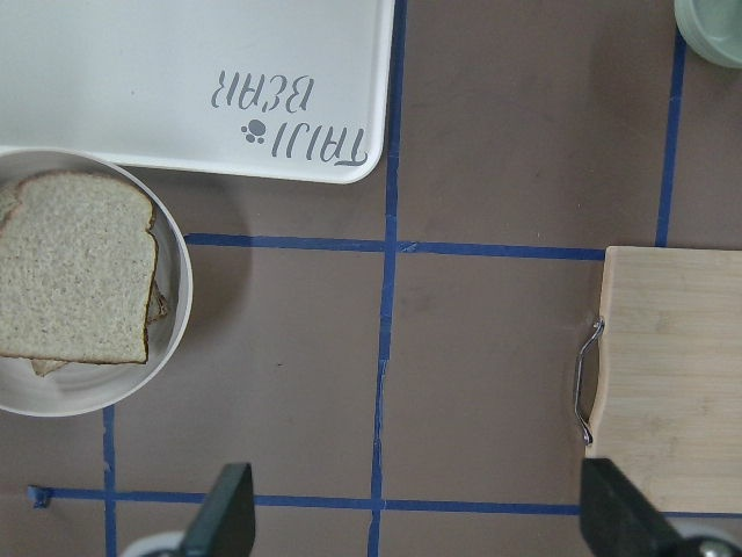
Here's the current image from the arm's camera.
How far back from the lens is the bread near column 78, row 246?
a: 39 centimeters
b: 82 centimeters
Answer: a
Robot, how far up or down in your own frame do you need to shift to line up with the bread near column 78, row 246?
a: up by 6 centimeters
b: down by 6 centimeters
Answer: a
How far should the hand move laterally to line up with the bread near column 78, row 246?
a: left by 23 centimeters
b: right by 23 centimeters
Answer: a
